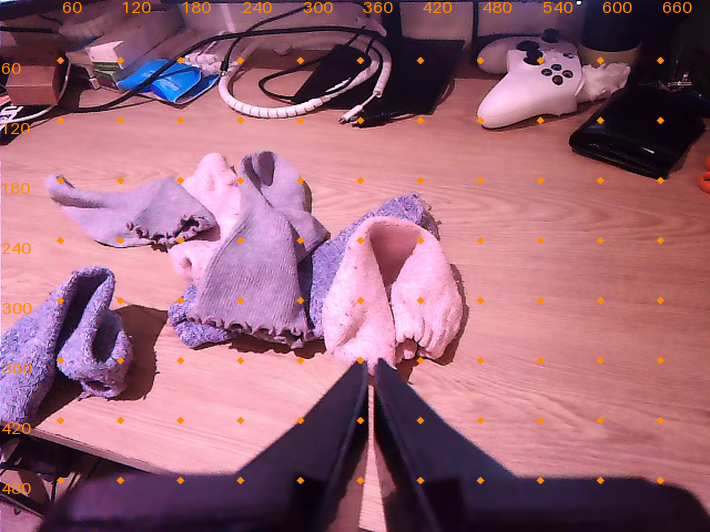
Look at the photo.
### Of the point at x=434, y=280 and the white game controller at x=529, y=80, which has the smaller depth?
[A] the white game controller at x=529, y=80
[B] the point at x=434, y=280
[B] the point at x=434, y=280

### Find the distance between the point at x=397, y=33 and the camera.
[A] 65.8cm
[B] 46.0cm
[A] 65.8cm

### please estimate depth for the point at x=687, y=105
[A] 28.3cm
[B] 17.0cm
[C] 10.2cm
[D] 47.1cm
[D] 47.1cm

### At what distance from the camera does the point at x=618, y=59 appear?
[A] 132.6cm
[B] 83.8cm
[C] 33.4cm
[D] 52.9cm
[D] 52.9cm

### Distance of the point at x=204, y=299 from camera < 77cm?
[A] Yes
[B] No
[A] Yes

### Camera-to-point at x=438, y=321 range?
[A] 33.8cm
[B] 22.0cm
[A] 33.8cm

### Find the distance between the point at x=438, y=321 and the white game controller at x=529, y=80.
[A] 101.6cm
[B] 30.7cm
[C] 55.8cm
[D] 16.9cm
[B] 30.7cm

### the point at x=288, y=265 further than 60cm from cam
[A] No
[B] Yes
[A] No

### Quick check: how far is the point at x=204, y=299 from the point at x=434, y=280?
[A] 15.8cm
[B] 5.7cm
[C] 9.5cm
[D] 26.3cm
[A] 15.8cm

